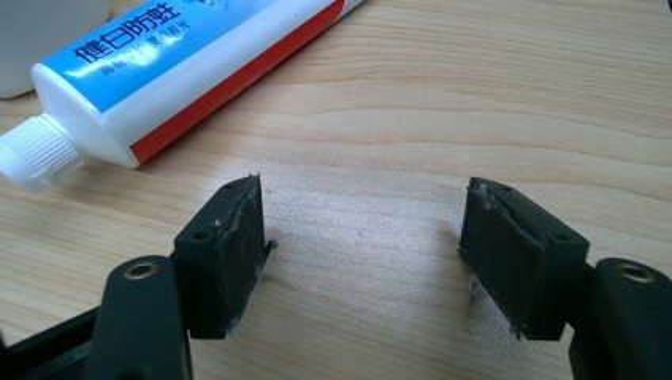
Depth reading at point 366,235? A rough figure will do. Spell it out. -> Eleven centimetres
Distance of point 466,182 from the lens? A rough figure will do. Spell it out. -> Twelve centimetres
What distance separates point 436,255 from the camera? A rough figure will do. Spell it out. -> Eleven centimetres
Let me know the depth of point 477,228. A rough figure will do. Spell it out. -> Nine centimetres
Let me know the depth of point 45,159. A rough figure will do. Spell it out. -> Nine centimetres
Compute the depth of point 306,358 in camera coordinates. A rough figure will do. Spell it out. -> Nine centimetres
